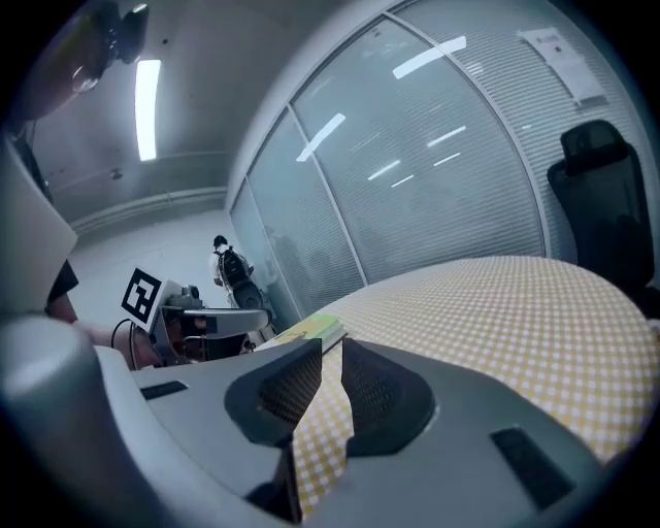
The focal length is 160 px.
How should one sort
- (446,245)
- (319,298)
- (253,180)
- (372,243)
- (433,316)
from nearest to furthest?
(433,316) → (446,245) → (372,243) → (319,298) → (253,180)

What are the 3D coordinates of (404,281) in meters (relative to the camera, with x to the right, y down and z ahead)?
(0.337, 0.080, 0.674)

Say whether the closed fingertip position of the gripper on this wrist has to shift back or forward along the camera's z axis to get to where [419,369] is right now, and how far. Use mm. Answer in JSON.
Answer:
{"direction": "back", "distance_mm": 43}

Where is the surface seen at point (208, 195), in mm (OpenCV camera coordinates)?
(-2094, -1171, 2151)

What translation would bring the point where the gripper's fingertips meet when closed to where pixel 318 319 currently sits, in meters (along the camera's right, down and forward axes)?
(-0.034, 0.124, 0.375)

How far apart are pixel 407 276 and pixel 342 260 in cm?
56.8

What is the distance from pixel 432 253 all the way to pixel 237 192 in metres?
2.55

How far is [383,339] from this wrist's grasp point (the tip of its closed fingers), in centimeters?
30.6

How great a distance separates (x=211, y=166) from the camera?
6.913ft

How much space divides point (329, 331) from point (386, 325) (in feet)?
0.52

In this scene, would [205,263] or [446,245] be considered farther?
[205,263]

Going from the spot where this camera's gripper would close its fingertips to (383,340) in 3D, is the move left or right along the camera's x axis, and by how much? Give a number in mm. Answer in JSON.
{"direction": "right", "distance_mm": 132}

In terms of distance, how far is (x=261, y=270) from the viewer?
2.26 metres

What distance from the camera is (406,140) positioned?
653mm

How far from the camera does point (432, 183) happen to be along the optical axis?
0.66 metres

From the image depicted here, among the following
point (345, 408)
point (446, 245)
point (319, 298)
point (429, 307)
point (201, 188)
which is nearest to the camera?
point (345, 408)

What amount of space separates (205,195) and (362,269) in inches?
110.83

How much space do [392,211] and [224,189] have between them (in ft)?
9.24

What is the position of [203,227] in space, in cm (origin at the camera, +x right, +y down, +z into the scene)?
(-227.5, -64.9, 230.3)

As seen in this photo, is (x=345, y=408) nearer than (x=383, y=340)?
Yes

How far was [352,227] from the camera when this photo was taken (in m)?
1.05

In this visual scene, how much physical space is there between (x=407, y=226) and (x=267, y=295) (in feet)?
7.44

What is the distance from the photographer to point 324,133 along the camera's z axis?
933 millimetres

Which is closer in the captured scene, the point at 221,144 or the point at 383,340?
the point at 383,340

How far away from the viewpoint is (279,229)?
160.1 cm

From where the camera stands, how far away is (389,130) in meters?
0.68

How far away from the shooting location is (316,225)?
1254mm
